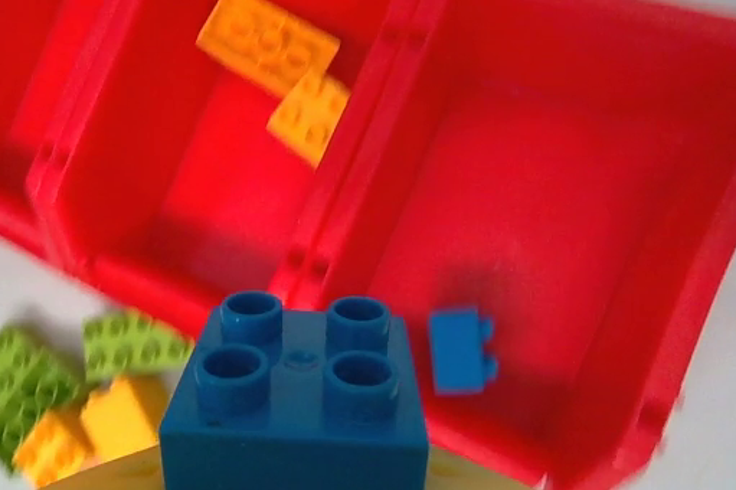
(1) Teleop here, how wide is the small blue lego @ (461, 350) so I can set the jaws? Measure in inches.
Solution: 0.8 in.
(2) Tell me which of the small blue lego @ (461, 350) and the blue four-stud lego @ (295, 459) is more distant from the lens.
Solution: The small blue lego.
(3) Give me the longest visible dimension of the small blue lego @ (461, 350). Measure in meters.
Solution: 0.034 m.
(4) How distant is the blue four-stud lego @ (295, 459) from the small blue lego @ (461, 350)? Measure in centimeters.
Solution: 18.0 cm.
